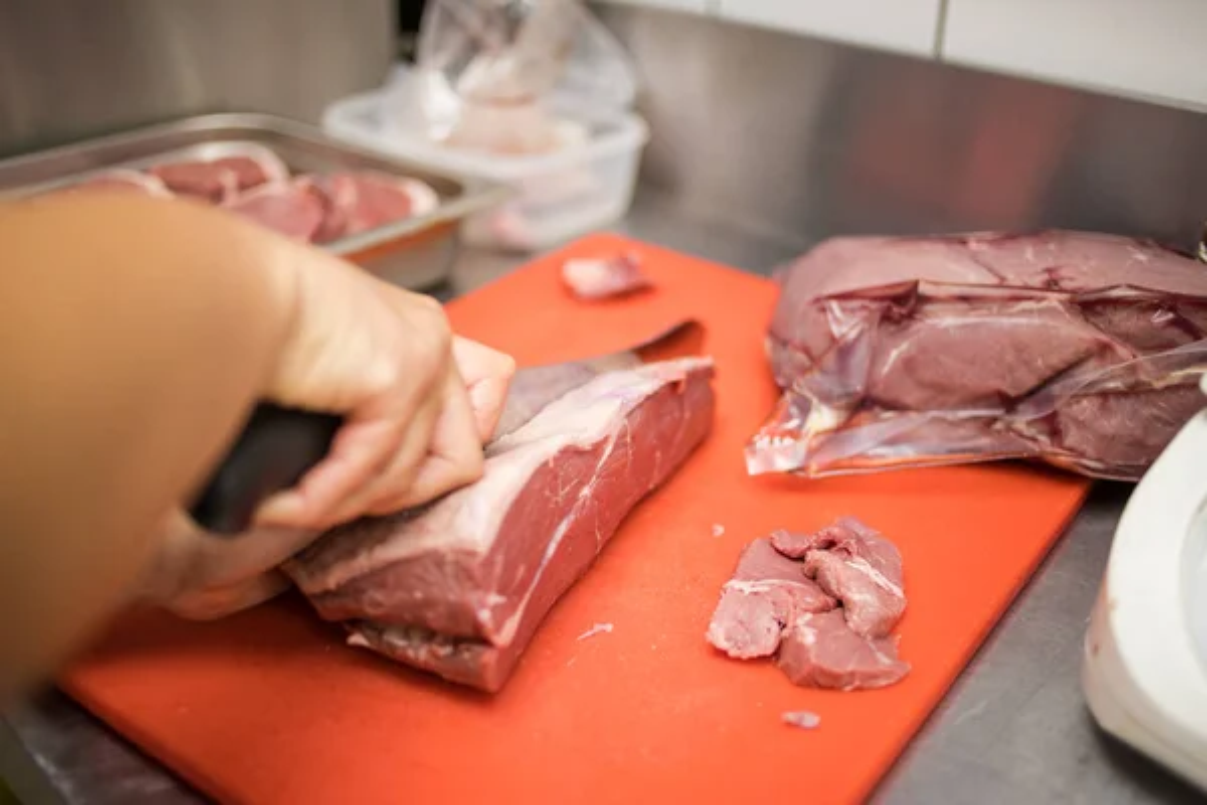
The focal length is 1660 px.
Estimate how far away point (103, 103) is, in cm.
132.6
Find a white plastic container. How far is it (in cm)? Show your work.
Location: (532, 180)
Edges: (326, 131), (632, 196)
Apparent size = √((632 − 326)² + (196 − 131)²) = 313 px
True size ≈ 25.0 cm
Depth = focal length × true size / apparent size = 1660 × 25.0 / 313 = 132.6 cm
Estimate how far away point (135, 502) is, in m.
0.619
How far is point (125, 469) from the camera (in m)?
0.614
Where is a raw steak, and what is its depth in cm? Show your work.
Location: (511, 528)
Edges: (355, 640), (709, 379)
Apparent size = √((709 − 355)² + (640 − 379)²) = 440 px
True size ≈ 22.2 cm
Depth = focal length × true size / apparent size = 1660 × 22.2 / 440 = 83.8 cm
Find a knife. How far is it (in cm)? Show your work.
Location: (314, 433)
Edges: (190, 506), (701, 333)
Apparent size = √((701 − 190)² + (506 − 333)²) = 539 px
True size ≈ 23.1 cm
Depth = focal length × true size / apparent size = 1660 × 23.1 / 539 = 71.1 cm
